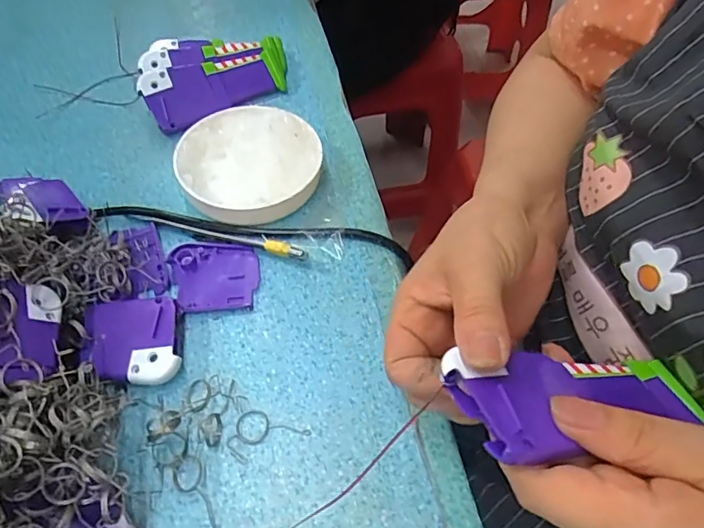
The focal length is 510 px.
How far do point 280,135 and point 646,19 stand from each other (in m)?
0.238

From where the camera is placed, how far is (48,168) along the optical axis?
0.384m

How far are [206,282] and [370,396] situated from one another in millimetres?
131

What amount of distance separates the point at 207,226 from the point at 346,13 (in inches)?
19.74

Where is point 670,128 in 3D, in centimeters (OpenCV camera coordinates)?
(13.8, -6.0, 23.3)

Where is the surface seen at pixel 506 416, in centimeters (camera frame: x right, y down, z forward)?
(5.8, 5.8, 20.2)

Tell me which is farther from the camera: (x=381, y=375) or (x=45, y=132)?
(x=45, y=132)

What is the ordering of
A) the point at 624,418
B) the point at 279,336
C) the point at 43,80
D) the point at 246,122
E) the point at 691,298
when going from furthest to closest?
the point at 43,80 → the point at 246,122 → the point at 279,336 → the point at 691,298 → the point at 624,418

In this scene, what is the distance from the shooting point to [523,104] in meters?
0.376

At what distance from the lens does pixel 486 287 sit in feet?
0.768

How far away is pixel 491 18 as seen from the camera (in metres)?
1.590

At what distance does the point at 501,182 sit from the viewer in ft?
0.954

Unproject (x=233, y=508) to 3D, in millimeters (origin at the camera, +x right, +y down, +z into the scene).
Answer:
(-63, 128, 265)

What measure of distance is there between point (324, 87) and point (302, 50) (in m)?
0.064

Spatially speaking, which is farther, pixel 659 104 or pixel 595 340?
pixel 595 340

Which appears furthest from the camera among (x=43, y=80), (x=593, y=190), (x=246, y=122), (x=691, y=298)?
(x=43, y=80)

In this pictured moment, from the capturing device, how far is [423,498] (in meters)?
0.273

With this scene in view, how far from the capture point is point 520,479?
20.2 cm

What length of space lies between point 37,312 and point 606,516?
276mm

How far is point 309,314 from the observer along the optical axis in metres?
0.329

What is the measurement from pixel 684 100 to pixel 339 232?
0.669 ft

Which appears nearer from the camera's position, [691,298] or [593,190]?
[691,298]

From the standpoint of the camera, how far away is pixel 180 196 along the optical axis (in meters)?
0.375
